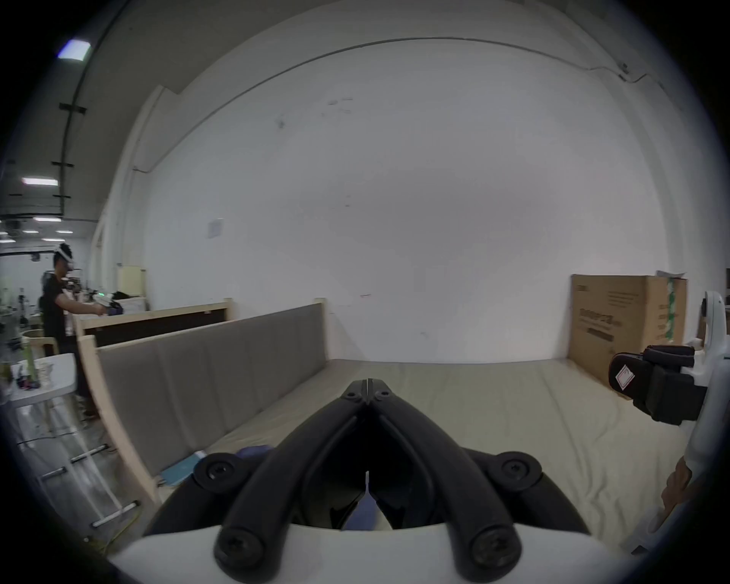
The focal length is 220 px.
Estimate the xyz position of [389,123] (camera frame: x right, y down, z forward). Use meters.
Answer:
(0.157, -1.106, 1.123)

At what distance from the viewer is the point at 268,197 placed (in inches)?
54.64

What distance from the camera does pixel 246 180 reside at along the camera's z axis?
4.745ft

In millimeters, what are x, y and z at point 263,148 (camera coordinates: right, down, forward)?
(-837, -1184, 1391)

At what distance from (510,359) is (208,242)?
8.143 ft

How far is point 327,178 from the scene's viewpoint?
125.8cm

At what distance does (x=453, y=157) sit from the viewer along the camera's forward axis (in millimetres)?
1044

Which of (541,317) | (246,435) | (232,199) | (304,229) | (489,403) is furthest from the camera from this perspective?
(232,199)

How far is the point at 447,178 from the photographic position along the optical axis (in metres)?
1.067

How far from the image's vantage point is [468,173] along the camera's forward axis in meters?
1.031

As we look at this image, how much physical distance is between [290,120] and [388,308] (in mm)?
1662

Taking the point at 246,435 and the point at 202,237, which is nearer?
the point at 246,435

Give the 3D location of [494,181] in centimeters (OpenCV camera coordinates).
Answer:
(74.3, -63.8, 99.3)

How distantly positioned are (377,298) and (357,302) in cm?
12.3

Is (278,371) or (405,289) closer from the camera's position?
(278,371)

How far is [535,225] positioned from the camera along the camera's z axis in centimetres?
94.5

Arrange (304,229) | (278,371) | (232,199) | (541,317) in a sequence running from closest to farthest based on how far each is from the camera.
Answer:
(278,371)
(541,317)
(304,229)
(232,199)

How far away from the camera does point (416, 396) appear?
2.608 feet

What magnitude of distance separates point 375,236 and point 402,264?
0.225 metres

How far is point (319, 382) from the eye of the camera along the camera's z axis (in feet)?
3.156

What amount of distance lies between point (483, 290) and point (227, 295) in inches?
72.67

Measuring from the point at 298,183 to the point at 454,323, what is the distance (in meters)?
1.335

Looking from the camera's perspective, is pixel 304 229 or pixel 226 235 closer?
pixel 304 229
